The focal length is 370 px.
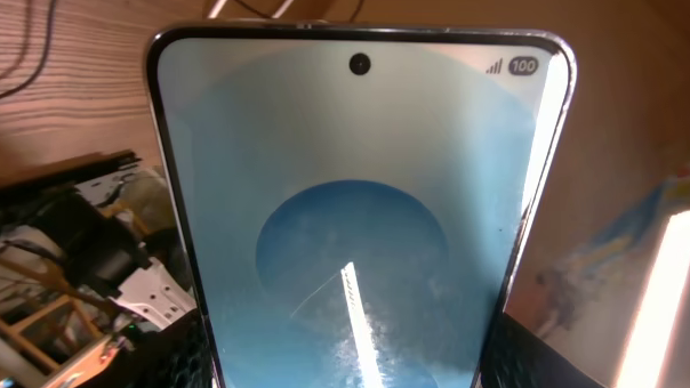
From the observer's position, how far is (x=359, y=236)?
0.073 metres

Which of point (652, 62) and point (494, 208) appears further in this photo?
point (652, 62)

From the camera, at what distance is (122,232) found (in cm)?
46.5

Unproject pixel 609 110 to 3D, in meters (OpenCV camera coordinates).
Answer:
(0.523, -0.166, 0.722)

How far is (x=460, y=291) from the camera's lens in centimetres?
7.9

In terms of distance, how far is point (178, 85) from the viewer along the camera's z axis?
61 mm

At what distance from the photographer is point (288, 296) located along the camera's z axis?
0.261 ft

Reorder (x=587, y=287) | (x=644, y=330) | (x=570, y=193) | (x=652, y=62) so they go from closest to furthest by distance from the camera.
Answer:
(x=652, y=62) → (x=570, y=193) → (x=644, y=330) → (x=587, y=287)

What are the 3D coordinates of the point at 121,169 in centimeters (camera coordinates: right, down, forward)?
(-33.6, -3.7, 55.8)

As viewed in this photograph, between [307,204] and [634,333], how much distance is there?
6.274 ft

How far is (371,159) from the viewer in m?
0.066

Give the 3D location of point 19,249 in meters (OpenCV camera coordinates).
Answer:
(-0.398, 0.068, 0.453)

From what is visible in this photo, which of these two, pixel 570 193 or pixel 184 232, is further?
pixel 570 193

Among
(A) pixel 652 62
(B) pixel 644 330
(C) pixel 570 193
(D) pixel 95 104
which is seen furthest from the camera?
(B) pixel 644 330

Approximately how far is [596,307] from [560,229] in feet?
5.557

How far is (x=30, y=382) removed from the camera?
1.194 meters

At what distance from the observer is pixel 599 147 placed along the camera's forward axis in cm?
75.2

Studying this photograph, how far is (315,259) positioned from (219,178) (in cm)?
2.5

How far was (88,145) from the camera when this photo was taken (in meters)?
0.486

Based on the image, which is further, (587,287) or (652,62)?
(587,287)

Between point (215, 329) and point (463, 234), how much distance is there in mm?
59

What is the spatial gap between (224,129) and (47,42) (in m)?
0.385

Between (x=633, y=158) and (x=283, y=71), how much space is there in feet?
2.982
